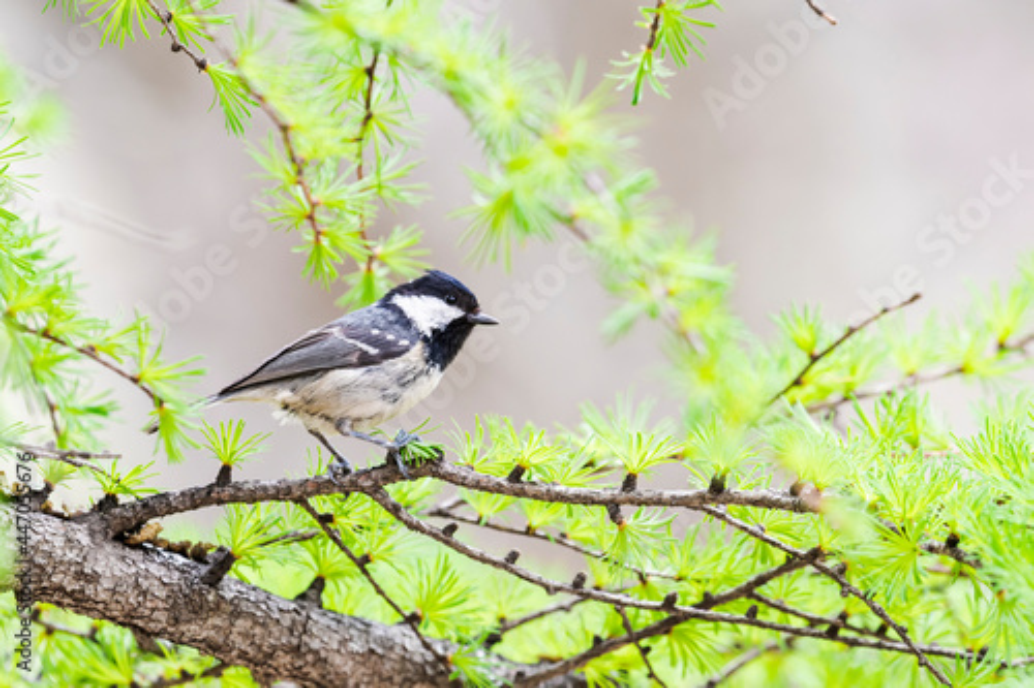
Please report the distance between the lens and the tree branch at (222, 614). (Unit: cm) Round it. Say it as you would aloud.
Forty-eight centimetres
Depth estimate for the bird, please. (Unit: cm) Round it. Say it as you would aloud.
Fifty-seven centimetres
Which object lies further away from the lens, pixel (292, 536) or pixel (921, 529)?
Pixel (292, 536)
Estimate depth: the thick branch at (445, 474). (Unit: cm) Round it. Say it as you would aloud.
Forty-five centimetres
